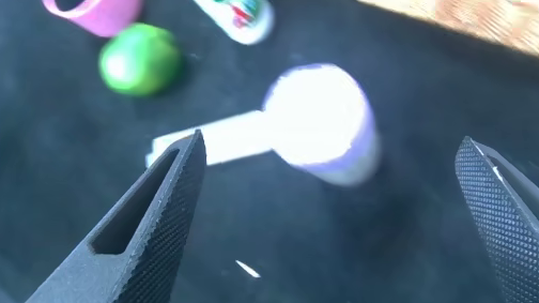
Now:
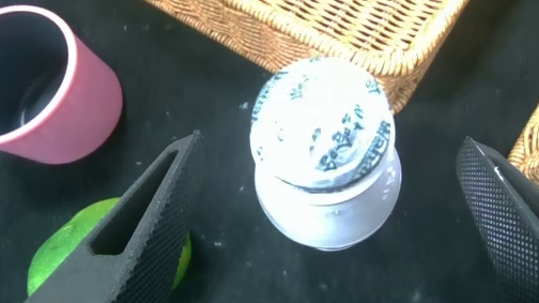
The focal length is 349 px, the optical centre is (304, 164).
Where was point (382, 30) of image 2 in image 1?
out of view
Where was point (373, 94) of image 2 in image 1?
out of view
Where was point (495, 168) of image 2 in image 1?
on the gripper
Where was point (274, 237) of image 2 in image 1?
[223, 46]
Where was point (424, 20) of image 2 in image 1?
out of view
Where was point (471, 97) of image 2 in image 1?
out of view
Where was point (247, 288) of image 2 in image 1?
[211, 74]
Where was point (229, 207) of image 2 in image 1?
[200, 37]
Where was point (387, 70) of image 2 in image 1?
out of view
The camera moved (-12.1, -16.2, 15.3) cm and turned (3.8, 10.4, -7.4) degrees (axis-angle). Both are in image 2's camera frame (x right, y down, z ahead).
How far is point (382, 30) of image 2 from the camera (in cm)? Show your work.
In image 1: out of view, so can't triangulate
Estimated depth ≈ 23.3 cm
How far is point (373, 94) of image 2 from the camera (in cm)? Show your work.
In image 1: out of view, so can't triangulate
Estimated depth ≈ 7.5 cm
